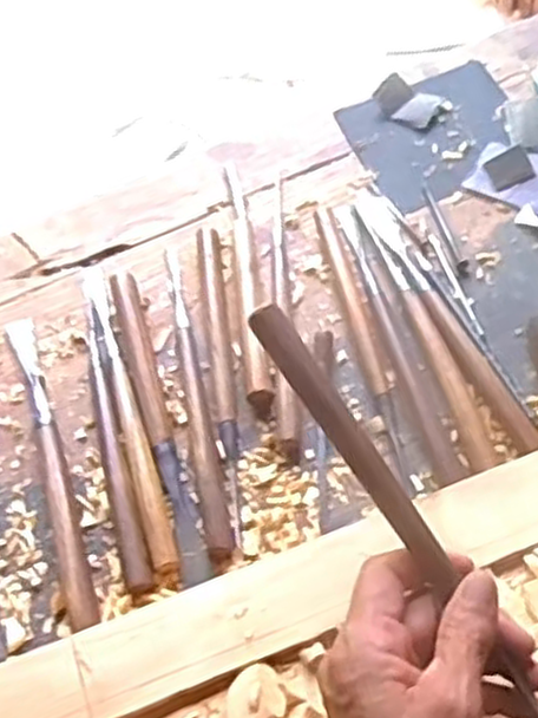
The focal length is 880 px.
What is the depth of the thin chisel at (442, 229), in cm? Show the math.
Endpoints: (421, 185), (467, 277)
Real size ≈ 7.9 cm
Apparent size = sqrt((467 - 421)^2 + (277 - 185)^2) = 103 px
Distance = focal length * real size / apparent size = 880 * 7.9 / 103 = 67.5 cm
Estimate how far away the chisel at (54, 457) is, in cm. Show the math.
Endpoints: (16, 320), (85, 627)
Real size ≈ 20.9 cm
Apparent size = sqrt((85 - 16)^2 + (627 - 320)^2) = 315 px
Distance = focal length * real size / apparent size = 880 * 20.9 / 315 = 58.4 cm
